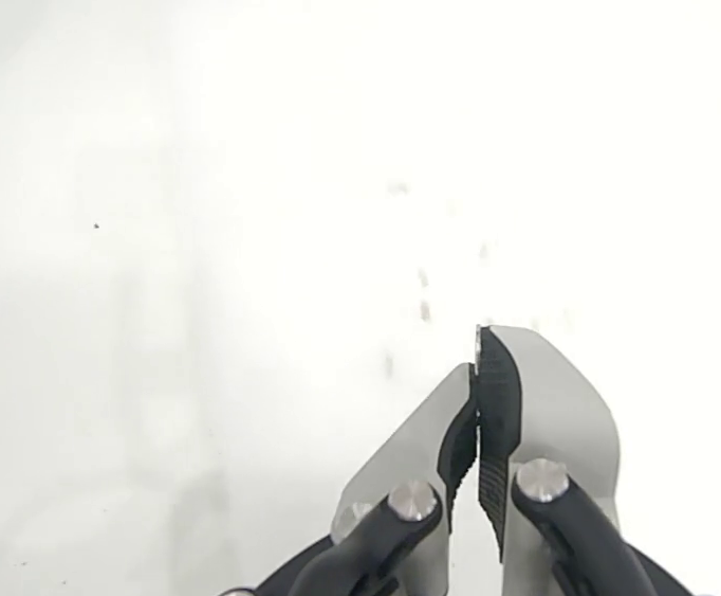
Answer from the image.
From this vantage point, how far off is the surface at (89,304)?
Approx. 192 mm

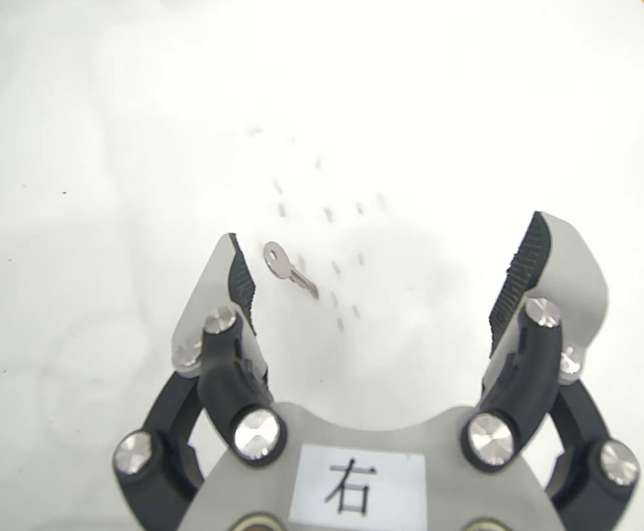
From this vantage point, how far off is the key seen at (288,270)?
Approx. 169 mm

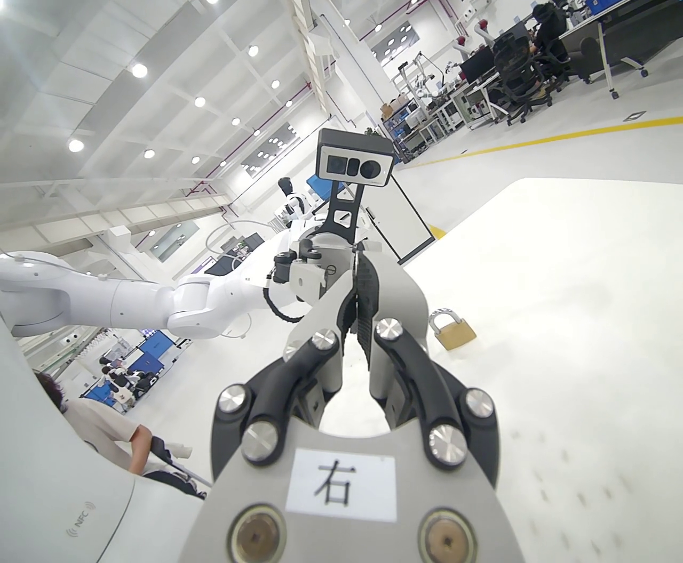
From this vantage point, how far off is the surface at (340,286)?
Approx. 114 mm

